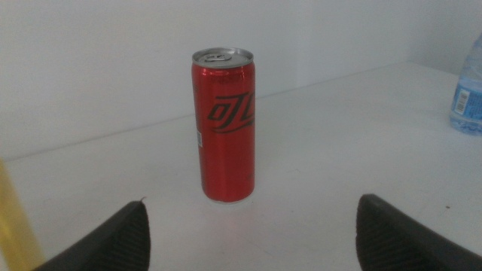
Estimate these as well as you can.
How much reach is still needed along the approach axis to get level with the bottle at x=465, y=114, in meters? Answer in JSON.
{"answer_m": 0.325}
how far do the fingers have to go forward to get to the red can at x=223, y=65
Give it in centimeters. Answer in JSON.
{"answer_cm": 17.3}
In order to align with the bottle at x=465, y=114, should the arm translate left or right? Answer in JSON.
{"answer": "right"}
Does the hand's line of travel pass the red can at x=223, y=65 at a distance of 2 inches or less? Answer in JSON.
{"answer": true}
